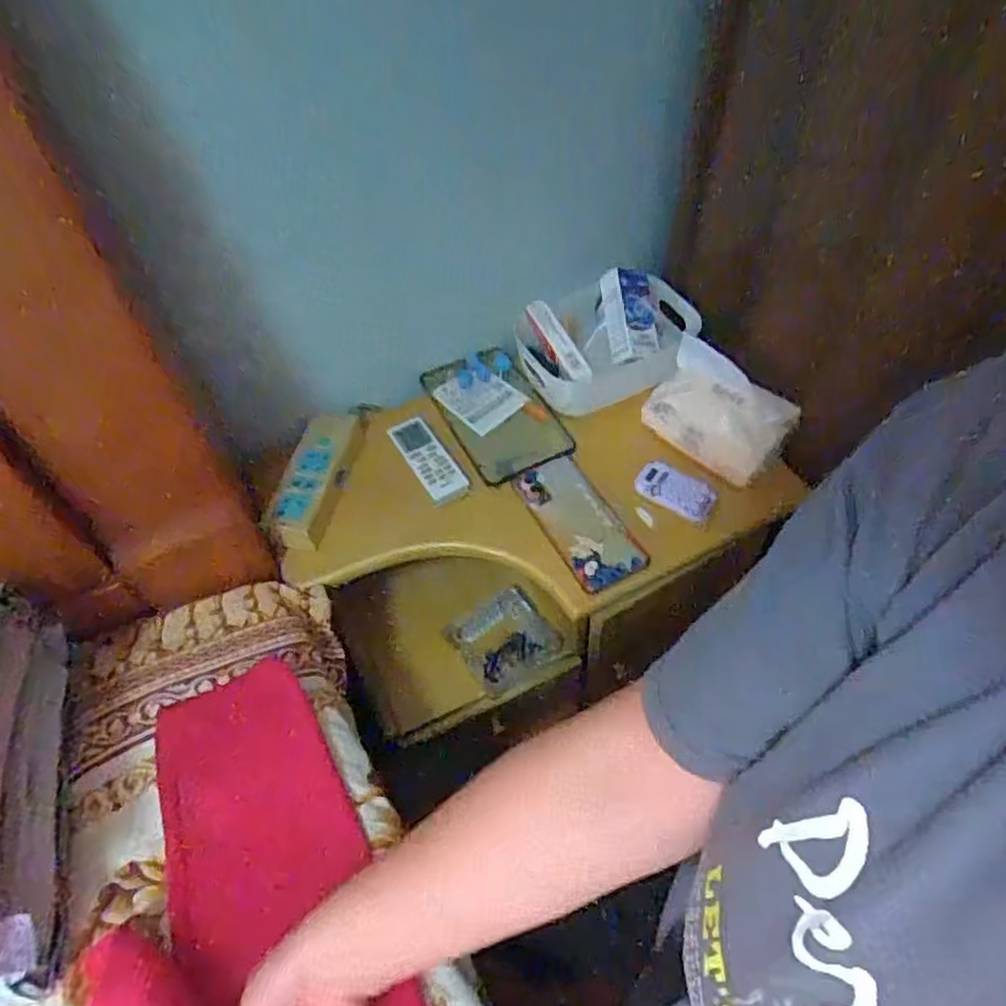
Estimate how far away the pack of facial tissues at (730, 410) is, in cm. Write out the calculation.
Opposite edges: (666, 380), (776, 455)
Physical size across the line of sight ~ 14.4 cm
Size in the image = sqrt((776 - 666)**2 + (455 - 380)**2) = 133 px
Focal length ~ 690 px
Distance from the camera = focal length * physical size / size in the image = 690 * 14.4 / 133 = 74.7 cm
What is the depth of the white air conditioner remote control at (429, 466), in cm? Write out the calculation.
Opposite edges: (402, 421), (456, 497)
Physical size across the line of sight ~ 10.4 cm
Size in the image = sqrt((456 - 402)**2 + (497 - 421)**2) = 93 px
Distance from the camera = focal length * physical size / size in the image = 690 * 10.4 / 93 = 77.2 cm
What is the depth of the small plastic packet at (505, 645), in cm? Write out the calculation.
Opposite edges: (469, 668), (544, 617)
Physical size across the line of sight ~ 10.7 cm
Size in the image = sqrt((544 - 469)**2 + (668 - 617)**2) = 91 px
Distance from the camera = focal length * physical size / size in the image = 690 * 10.7 / 91 = 81.1 cm
